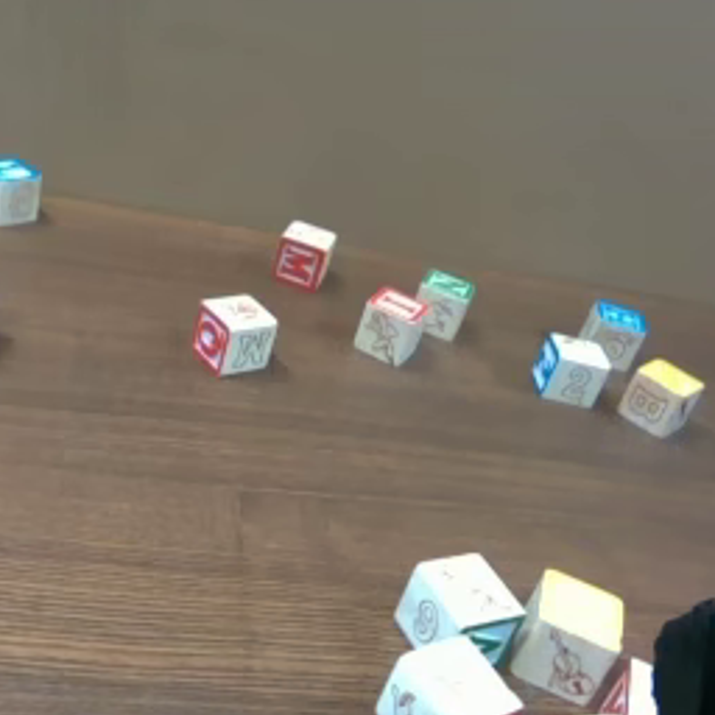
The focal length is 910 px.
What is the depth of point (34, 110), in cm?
59.0
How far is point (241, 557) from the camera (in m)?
0.354
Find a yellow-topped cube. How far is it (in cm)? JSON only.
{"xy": [568, 638], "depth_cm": 31.7}
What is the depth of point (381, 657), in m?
0.326
